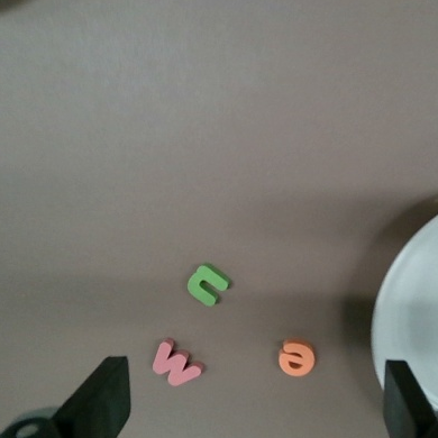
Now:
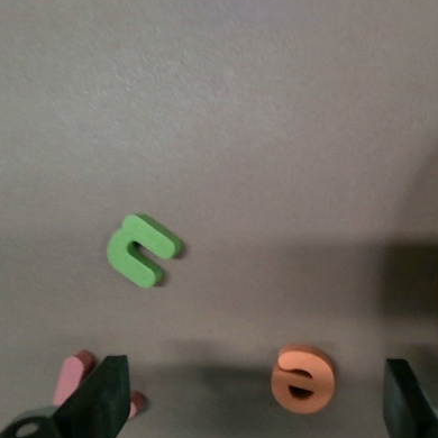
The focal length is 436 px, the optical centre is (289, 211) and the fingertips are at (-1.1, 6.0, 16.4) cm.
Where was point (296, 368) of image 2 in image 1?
[293, 352]
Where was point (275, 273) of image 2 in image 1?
[283, 298]
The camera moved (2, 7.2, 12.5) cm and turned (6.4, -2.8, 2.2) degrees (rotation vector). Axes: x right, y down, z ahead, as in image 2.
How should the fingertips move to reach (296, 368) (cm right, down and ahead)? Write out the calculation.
Match in image 1: (293, 352)
Lens distortion: small
Without the rotation = (293, 352) rotated by (-6.4, 2.8, -2.2) degrees = (322, 408)
Shift in y = 408 - 368 = 40 px
Pixels from centre = 408 - 211 = 197 px
Depth = (focal length * move down - pixels from centre * move ahead) / shift = (436 * 7.2 - 197 * 12.5) / 40 = (3139.2 - 2462.5) / 40 = 676.7 / 40 = 16.9 cm
Right of the camera = (x - centre x) * depth / focal length = (296 - 289) * 16.9 / 436 = 0.3 cm
Down from the camera = (y - centre y) * depth / focal length = (368 - 211) * 16.9 / 436 = 6.1 cm
From the fingertips = (right, down, depth) - fingertips = (0.3, 6.1, 16.9) - (-1.1, 6.0, 16.4) = (1.4, 0.1, 0.5) cm
Between the fingers? maybe
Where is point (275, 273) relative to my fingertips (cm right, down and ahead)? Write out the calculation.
Match in image 1: (283, 298)
Lens distortion: small
Without the rotation = (283, 298) rotated by (-6.4, 2.8, -2.2) degrees = (309, 350)
Shift in y = 350 - 273 = 77 px
Pixels from centre = 350 - 211 = 139 px
Depth = (focal length * move down - pixels from centre * move ahead) / shift = (436 * 7.2 - 139 * 12.5) / 77 = (3139.2 - 1737.5) / 77 = 1401.7 / 77 = 18.2 cm
Right of the camera = (x - centre x) * depth / focal length = (275 - 289) * 18.2 / 436 = -0.6 cm
Down from the camera = (y - centre y) * depth / focal length = (273 - 211) * 18.2 / 436 = 2.6 cm
From the fingertips = (right, down, depth) - fingertips = (-0.6, 2.6, 18.2) - (-1.1, 6.0, 16.4) = (0.5, -3.4, 1.8) cm
Between the fingers? no
